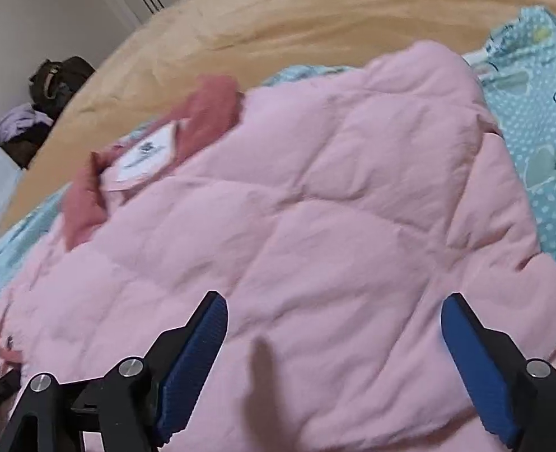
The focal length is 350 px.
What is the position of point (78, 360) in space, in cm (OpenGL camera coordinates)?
(-11.0, -7.2, -15.3)

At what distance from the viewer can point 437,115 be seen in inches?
5.40

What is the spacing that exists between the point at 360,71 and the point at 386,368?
0.158 m

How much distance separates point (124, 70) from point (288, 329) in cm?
92.6

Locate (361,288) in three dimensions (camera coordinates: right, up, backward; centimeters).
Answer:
(3.0, -2.2, -11.9)

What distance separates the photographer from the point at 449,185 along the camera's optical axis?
122mm

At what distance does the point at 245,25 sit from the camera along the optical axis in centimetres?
50.9

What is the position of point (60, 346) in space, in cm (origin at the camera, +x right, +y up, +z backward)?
(-13.3, -7.2, -16.6)

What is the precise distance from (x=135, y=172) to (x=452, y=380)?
1.013ft

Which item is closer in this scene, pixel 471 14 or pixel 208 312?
pixel 208 312

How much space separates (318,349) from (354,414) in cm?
2.7

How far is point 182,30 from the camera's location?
30.02 inches

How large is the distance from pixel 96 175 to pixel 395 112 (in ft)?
1.060

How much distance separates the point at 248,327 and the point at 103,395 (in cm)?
7.0

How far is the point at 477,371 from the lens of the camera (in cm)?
7.4

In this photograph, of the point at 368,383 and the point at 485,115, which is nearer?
the point at 368,383

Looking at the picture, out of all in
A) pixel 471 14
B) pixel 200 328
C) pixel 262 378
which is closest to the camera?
pixel 200 328

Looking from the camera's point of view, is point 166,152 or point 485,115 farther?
point 166,152

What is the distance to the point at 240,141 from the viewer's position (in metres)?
0.190

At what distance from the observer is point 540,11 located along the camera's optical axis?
6.69 inches

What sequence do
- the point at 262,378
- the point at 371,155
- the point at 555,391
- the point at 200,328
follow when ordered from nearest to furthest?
the point at 555,391 → the point at 200,328 → the point at 262,378 → the point at 371,155

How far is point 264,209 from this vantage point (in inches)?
6.13

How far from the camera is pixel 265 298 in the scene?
13.3cm
